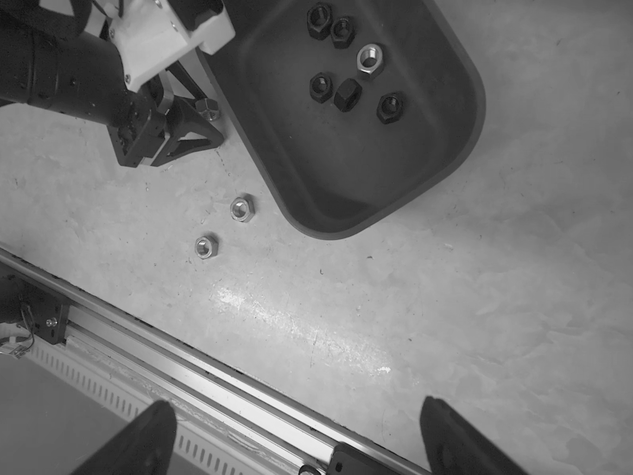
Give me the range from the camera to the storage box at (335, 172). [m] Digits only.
0.28
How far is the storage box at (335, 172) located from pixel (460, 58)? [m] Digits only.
0.12
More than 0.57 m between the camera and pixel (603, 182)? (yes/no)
no
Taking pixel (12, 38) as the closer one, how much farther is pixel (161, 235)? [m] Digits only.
0.18
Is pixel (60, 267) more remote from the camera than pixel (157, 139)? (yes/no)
yes
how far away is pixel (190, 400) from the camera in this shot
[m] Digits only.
0.32
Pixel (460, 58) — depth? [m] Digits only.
0.19
